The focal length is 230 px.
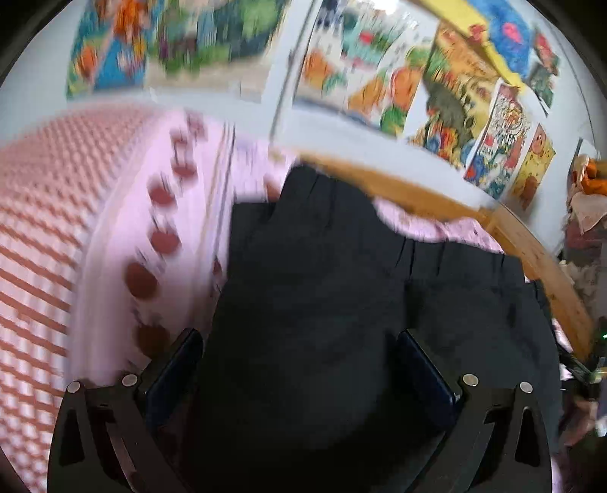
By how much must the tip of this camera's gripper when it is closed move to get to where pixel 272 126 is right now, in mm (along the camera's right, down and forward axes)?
(-54, -308, 275)

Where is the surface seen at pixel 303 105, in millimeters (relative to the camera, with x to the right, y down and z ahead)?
(7, -310, 382)

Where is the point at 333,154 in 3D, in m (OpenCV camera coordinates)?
(0.073, -0.237, 0.467)

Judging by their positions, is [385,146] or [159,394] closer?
[159,394]

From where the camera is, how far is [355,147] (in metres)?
0.459

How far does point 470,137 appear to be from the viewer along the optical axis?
0.444 m

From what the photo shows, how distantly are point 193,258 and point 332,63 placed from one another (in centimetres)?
45.2

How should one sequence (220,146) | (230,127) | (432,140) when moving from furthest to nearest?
(432,140) → (230,127) → (220,146)

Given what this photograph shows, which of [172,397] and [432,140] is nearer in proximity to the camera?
[172,397]

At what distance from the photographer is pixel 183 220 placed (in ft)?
0.363

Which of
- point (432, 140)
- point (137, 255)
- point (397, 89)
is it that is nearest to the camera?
point (137, 255)

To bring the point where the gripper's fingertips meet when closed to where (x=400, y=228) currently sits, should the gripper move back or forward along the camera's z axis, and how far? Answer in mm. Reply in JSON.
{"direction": "forward", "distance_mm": 145}

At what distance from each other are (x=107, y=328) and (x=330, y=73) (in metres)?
0.495

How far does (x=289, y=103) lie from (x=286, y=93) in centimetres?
2.4

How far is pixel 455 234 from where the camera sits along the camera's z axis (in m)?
0.381

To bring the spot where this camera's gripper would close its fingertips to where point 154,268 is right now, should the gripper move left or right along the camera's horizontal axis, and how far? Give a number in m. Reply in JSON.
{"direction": "left", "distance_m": 0.065}

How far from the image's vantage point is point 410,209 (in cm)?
51.7

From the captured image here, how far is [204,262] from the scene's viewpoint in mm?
112

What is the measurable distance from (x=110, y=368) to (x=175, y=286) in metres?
0.049

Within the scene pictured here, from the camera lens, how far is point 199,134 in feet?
0.471

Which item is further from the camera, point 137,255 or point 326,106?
point 326,106

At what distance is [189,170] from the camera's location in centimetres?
12.4

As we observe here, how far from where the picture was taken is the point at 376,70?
0.334m

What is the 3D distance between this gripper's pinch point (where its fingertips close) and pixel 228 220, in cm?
7.4

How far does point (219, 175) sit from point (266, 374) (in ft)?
0.406

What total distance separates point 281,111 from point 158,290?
0.429 metres

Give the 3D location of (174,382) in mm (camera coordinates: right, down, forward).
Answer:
(-48, 45, 72)
